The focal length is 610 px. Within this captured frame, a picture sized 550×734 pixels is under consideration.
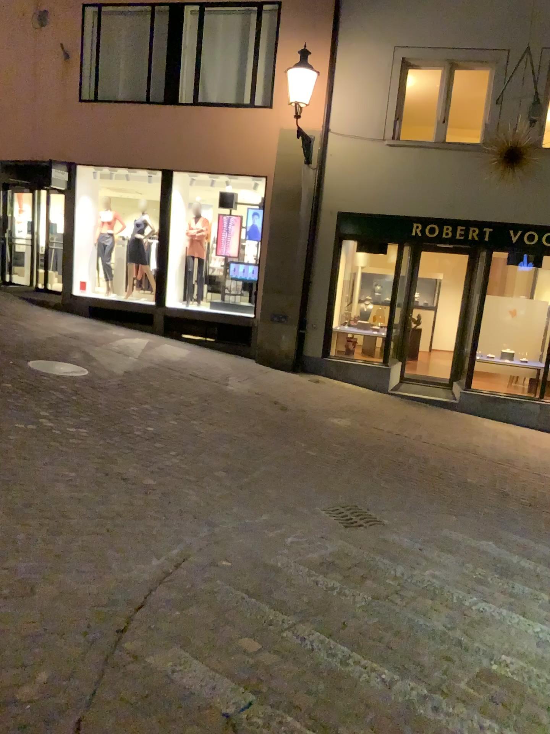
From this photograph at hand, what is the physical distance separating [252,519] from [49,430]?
1901 mm

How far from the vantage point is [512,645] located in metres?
3.01

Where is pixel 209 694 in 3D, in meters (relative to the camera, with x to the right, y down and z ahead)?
(-0.23, 1.17, 2.13)

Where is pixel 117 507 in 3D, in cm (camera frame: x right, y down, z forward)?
(-100, 95, 389)

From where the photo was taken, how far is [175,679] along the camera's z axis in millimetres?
2201

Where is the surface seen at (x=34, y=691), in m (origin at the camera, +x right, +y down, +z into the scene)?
(-0.81, 1.12, 2.06)

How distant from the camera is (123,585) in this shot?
2920mm

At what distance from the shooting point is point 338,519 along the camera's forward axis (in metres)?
4.63

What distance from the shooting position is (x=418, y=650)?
2.76 meters

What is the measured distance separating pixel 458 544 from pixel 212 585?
2225 mm

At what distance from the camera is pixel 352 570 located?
3.65 m

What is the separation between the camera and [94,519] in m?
3.64

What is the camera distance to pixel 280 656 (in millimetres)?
2488

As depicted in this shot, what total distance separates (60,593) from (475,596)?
2.33 meters

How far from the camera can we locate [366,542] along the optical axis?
4230 mm
